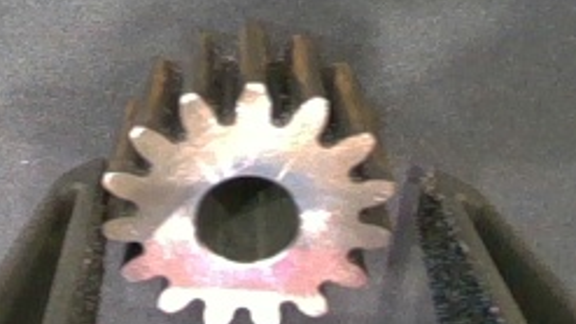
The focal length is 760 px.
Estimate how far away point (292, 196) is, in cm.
11.3
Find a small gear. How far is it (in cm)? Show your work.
Location: (218, 178)
Endpoints: (106, 233), (373, 135)
Apparent span = sqrt((373 - 106)^2 + (233 - 135)^2) = 284 px
Actual span: about 4.0 cm
Depth = focal length * actual span / apparent span = 760 * 4.0 / 284 = 10.7 cm
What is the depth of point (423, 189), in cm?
12.5
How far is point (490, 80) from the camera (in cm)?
12.1
